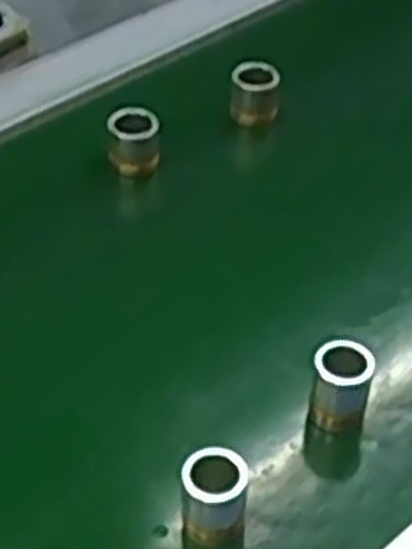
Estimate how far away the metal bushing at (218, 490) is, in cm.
35.5
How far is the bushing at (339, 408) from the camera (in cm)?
39.0
